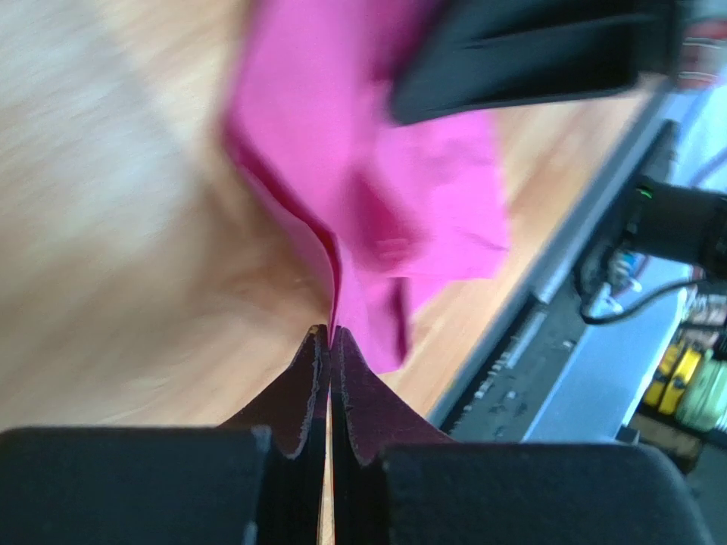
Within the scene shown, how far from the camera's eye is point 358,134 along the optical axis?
0.18 m

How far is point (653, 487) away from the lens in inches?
1.25

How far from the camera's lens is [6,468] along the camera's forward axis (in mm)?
29

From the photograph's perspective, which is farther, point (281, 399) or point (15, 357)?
point (15, 357)

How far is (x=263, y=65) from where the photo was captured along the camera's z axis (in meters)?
0.14

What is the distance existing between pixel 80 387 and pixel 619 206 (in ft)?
1.38

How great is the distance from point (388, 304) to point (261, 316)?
2.49 inches

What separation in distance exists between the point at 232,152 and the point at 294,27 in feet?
0.14

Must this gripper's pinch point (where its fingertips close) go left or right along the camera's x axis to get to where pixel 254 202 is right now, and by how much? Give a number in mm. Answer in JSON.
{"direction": "left", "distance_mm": 25}

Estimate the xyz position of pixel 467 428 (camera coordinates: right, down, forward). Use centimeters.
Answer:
(6.9, 10.4, 33.3)

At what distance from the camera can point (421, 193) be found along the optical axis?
21.1cm

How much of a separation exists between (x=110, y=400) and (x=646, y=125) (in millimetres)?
460

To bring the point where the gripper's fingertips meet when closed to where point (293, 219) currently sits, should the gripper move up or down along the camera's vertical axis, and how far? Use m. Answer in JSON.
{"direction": "up", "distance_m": 0.038}

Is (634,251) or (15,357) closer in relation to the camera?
(15,357)

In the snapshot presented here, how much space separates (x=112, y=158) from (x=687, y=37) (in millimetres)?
152

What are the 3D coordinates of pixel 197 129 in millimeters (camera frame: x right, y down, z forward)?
(-46, -40, 133)

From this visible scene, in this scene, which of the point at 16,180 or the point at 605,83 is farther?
the point at 605,83

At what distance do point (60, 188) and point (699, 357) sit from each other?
4.50 meters

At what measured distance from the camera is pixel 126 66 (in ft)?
0.38

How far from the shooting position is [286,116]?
0.501 feet

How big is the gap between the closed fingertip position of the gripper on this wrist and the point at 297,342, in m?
0.04

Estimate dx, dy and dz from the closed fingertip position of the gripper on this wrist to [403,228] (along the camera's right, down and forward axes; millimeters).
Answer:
(25, -37, 40)

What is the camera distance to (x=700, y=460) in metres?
3.94

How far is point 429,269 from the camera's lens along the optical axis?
8.81 inches

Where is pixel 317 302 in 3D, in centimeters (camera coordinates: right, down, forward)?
(-1.8, 1.2, 19.0)

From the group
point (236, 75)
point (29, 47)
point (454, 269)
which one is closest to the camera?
point (29, 47)

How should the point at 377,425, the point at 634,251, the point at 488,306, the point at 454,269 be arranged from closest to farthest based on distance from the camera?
the point at 377,425 → the point at 454,269 → the point at 488,306 → the point at 634,251
